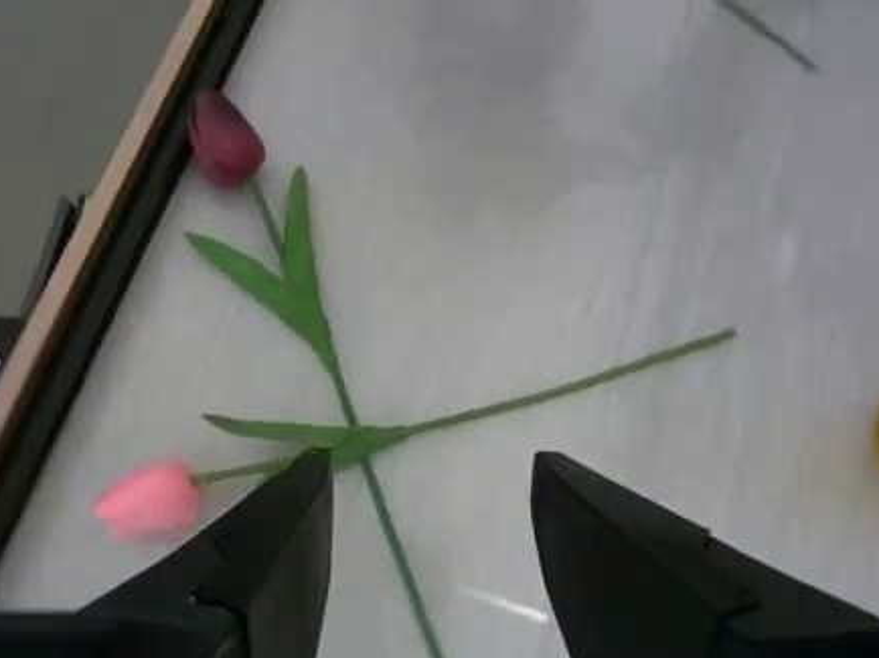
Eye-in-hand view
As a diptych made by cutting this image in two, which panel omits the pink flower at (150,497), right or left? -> right
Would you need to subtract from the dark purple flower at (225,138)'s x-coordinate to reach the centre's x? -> no
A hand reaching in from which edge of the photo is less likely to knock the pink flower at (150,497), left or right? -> right
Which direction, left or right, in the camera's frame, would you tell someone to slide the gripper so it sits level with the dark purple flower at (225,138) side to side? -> left
